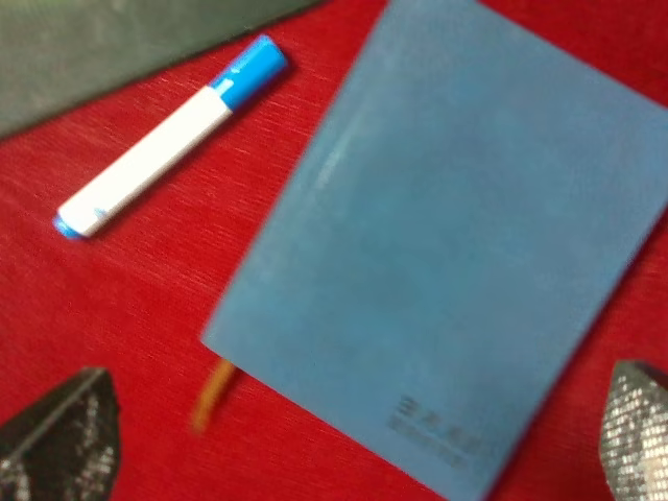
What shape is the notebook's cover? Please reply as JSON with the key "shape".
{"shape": "rectangle"}
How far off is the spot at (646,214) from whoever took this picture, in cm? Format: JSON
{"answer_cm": 30.1}
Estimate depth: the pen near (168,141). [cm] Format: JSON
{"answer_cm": 31.7}
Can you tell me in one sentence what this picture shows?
A blue notebook and a white marker with a blue cap lie on a red surface, with a dark object in the top left corner and gripper fingers at the lower edges.
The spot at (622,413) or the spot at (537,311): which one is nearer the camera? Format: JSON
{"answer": "spot at (622,413)"}
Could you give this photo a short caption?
Notebook and marker on red surface
